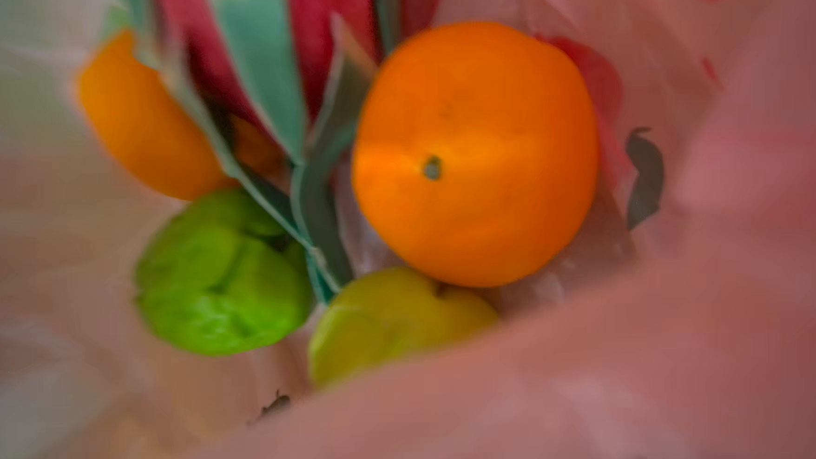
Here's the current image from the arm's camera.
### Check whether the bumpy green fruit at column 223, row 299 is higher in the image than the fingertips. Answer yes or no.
Yes

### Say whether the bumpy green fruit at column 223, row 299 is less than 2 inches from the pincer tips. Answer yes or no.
No

